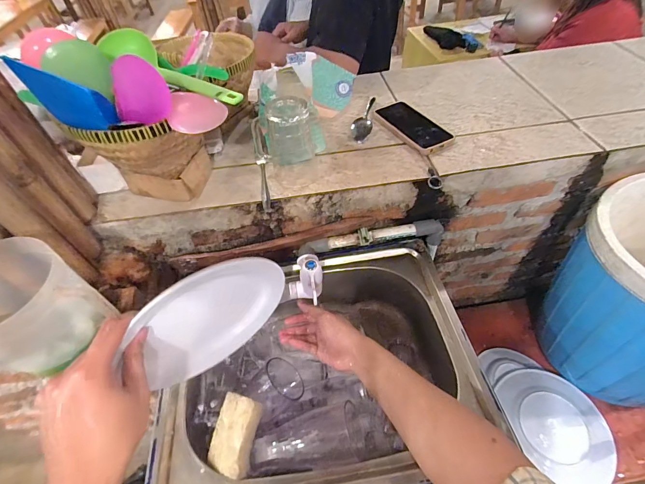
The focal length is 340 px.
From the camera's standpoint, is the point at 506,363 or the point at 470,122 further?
the point at 506,363

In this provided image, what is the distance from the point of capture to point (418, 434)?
1.383 feet

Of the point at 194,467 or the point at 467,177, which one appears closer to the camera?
the point at 194,467

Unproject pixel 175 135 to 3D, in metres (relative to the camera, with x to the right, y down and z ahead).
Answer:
(-0.198, -0.143, 0.455)

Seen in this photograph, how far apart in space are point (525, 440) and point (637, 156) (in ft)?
1.930

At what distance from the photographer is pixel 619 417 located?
0.733 m

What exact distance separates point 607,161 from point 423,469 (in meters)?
0.596

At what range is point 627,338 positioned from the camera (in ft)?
1.959

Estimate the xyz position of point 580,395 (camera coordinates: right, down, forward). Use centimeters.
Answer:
(56.9, 33.8, 74.5)

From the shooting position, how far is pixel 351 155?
61.4 cm

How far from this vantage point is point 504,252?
775 mm

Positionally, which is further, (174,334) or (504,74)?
(504,74)

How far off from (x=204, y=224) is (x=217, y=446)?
0.339m

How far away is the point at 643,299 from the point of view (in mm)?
515

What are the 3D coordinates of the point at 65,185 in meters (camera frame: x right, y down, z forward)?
(-0.382, -0.084, 0.503)

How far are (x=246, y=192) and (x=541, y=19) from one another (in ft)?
4.993

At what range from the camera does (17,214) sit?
41.7 centimetres

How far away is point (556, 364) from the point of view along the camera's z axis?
0.787 m

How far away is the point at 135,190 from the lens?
0.568 m

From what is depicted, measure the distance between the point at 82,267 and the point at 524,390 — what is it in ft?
2.925

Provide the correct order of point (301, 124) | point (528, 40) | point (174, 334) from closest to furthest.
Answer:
point (174, 334) → point (301, 124) → point (528, 40)

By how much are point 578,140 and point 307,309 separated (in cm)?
55.8

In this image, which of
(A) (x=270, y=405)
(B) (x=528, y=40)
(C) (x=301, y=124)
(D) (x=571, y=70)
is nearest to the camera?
(C) (x=301, y=124)
